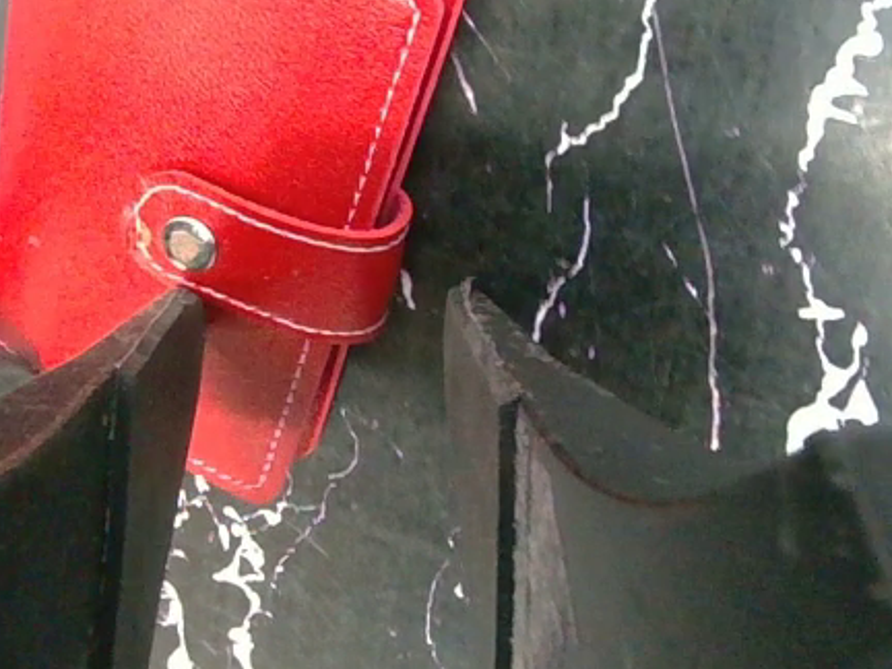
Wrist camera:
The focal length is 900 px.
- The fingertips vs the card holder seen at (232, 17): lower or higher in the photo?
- lower
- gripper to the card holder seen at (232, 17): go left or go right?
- left
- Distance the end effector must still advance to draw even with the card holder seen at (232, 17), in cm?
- 2.3 centimeters
